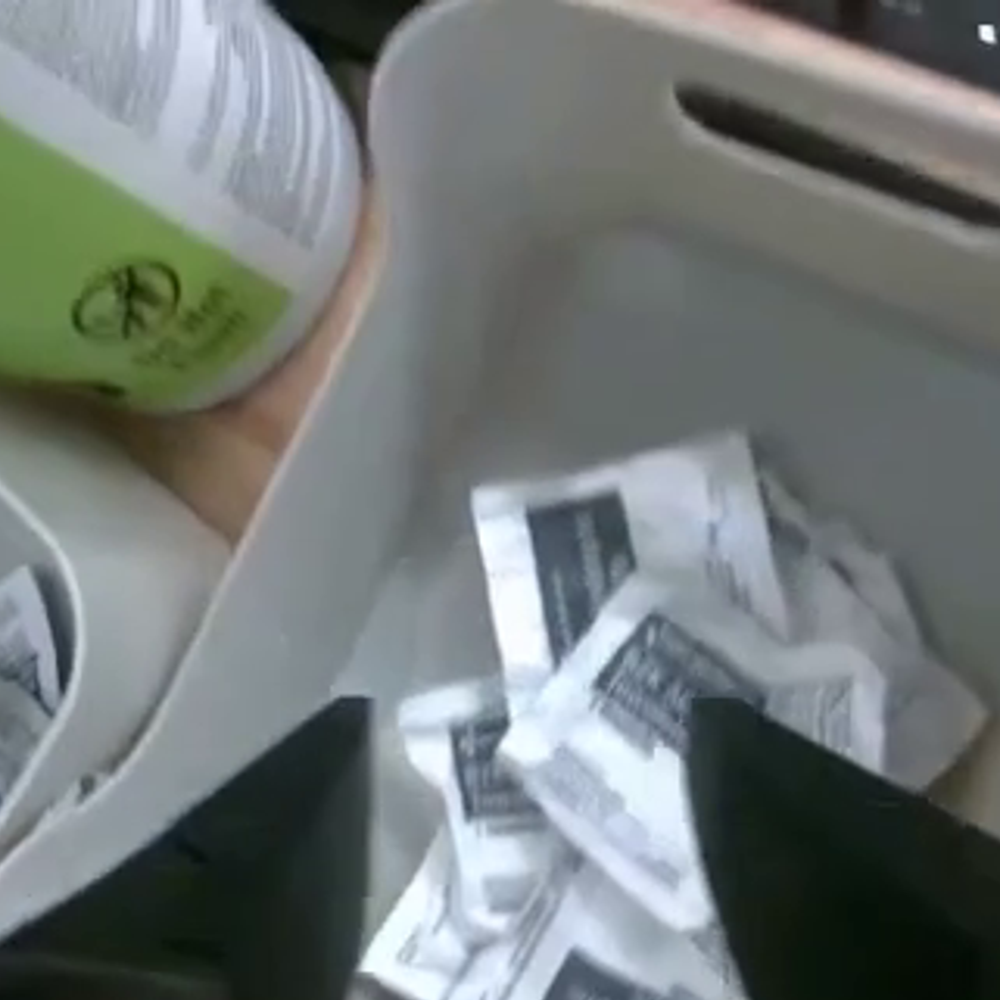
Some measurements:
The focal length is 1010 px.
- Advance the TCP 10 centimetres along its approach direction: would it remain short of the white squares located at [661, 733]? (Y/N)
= N
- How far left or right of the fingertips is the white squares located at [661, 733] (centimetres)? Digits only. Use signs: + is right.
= 2.9
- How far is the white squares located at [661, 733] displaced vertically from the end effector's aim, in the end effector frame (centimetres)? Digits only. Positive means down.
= 4.2
